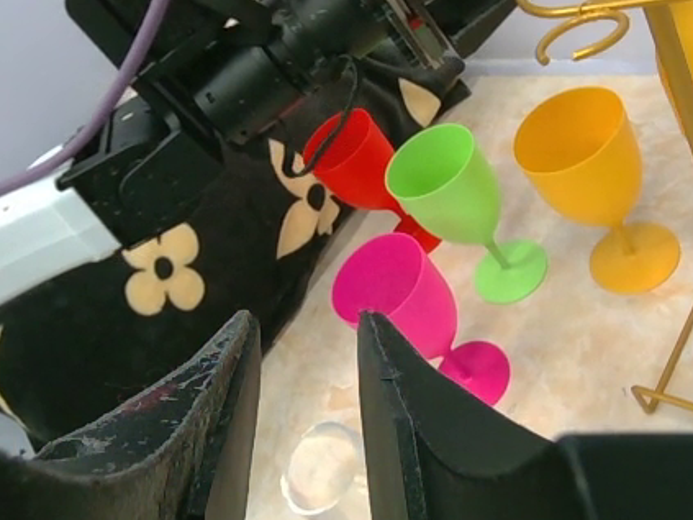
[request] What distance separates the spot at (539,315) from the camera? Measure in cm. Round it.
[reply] 59 centimetres or so.
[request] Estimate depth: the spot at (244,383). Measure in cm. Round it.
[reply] The depth is 12 centimetres.
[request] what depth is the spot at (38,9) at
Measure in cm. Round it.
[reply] It's 76 centimetres away.
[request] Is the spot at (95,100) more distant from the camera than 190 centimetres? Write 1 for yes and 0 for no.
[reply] 0
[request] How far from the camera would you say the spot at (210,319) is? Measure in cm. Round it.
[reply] Its depth is about 72 centimetres.
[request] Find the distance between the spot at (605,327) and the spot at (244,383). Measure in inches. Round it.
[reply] Looks like 19 inches.
